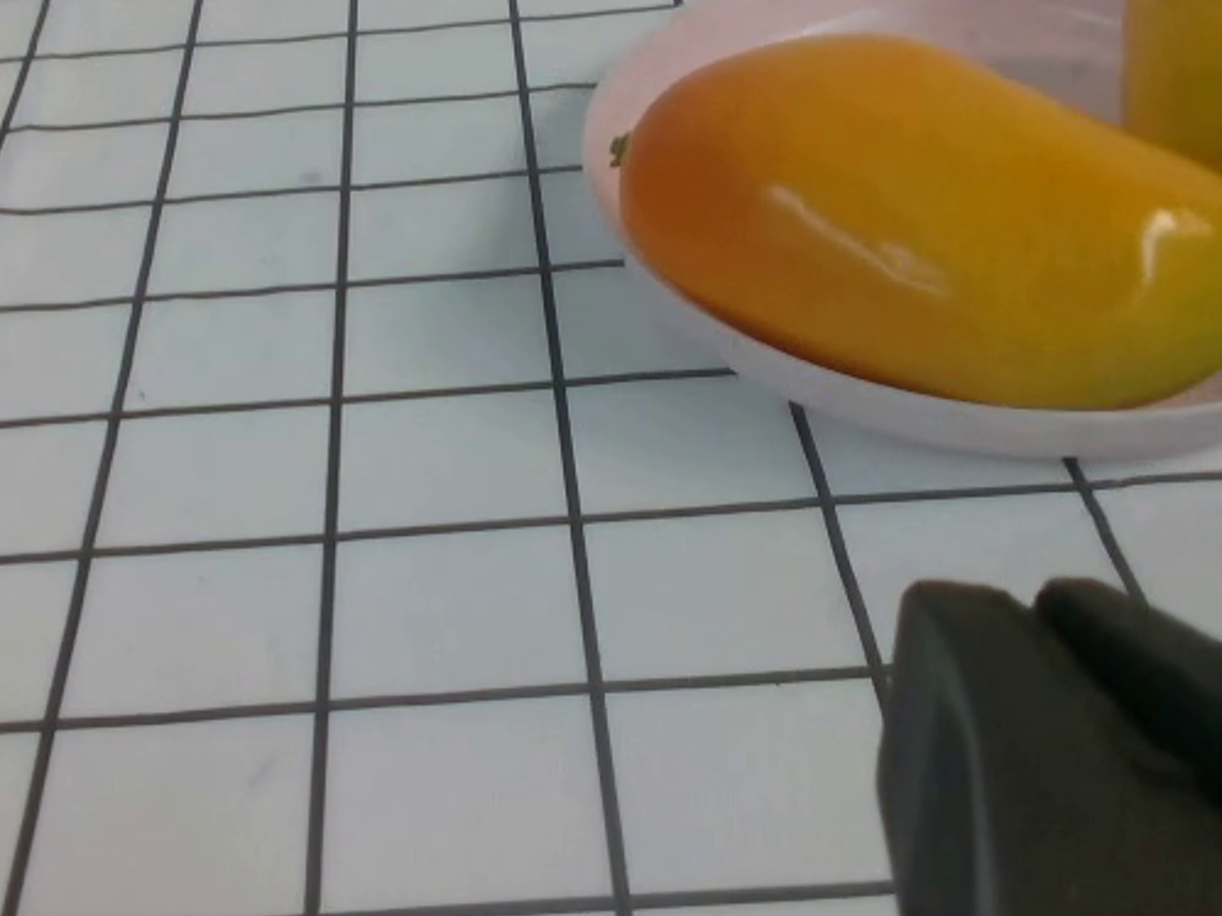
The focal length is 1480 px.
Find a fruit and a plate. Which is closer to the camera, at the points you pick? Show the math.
Fruit: at (904, 219), depth ≈ 27.2 cm
Plate: at (1034, 11), depth ≈ 38.1 cm
Compare the depths: 27.2 < 38.1
Answer: fruit
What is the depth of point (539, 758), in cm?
24.5
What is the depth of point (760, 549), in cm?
27.3
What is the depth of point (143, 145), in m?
0.390
